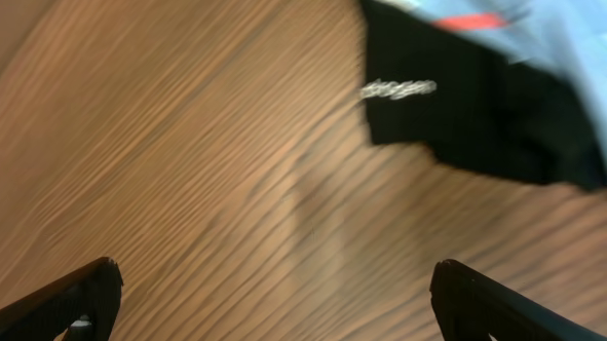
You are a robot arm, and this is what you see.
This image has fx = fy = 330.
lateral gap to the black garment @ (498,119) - 12.8 centimetres to the right.
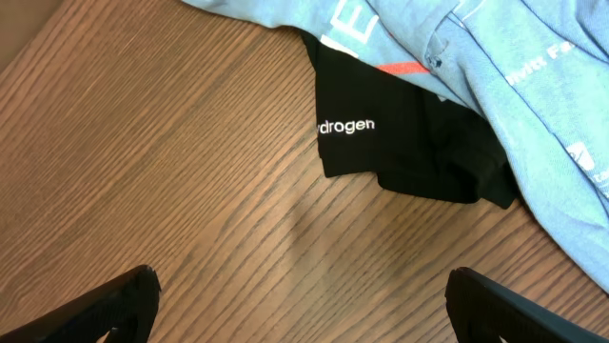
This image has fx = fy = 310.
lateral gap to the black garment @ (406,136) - 7.2 centimetres to the right.
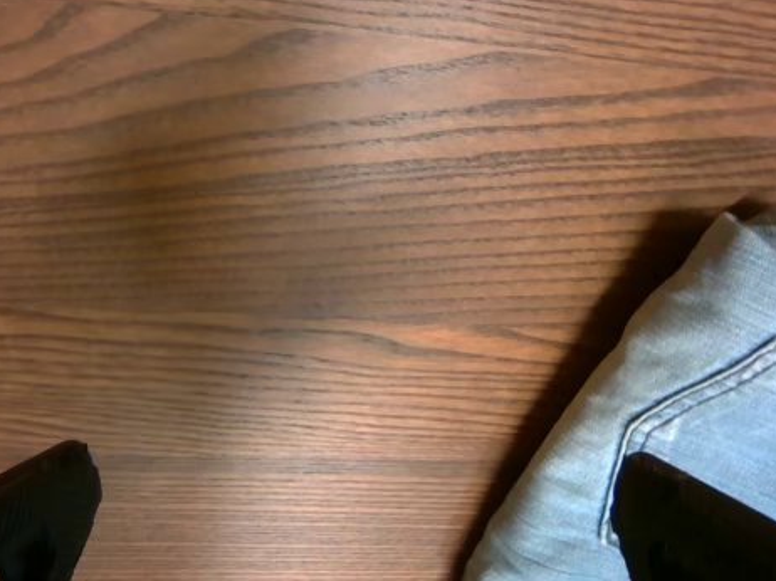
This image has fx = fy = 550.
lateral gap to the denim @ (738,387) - 16.3 centimetres to the right.
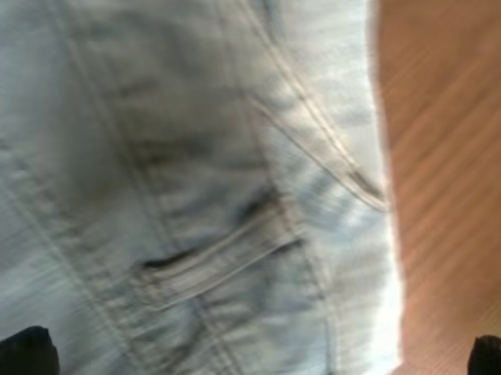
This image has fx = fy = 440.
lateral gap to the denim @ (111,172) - 5.5 centimetres to the left.
